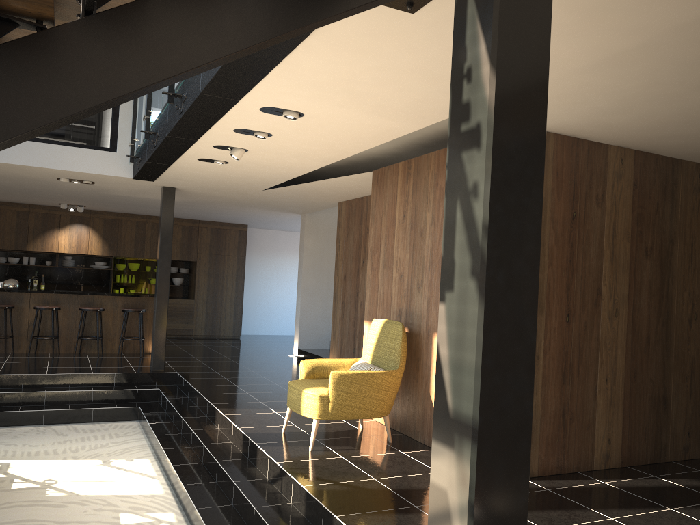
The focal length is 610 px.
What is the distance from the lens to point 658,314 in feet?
17.4

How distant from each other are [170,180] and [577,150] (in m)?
5.49

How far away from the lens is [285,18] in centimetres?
219

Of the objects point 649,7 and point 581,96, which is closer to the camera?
point 649,7

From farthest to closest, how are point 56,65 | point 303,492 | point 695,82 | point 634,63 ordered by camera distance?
point 303,492
point 695,82
point 634,63
point 56,65

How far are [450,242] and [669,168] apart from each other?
4683mm

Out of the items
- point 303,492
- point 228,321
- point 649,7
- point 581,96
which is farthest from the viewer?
point 228,321

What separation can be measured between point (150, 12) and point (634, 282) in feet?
14.8

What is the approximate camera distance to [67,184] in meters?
9.26

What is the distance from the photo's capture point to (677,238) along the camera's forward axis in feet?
17.7

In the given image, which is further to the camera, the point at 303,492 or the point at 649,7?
the point at 303,492

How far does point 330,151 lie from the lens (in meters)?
5.89

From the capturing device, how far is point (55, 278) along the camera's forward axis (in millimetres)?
13353

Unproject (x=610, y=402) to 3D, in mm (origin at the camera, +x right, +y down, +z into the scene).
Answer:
(2171, 1100, 5046)

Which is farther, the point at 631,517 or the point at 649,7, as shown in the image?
the point at 631,517

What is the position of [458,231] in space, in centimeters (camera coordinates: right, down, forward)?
(27, -10, 149)

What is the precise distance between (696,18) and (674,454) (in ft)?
13.3

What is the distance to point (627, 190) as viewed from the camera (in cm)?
512

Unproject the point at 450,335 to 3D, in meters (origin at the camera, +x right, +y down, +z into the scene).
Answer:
(0.25, 0.16, 1.49)

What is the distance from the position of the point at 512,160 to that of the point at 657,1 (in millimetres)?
1727

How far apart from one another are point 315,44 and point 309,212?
7.89 m

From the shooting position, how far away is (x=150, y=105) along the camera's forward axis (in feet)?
20.3

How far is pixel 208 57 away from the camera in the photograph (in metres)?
2.07
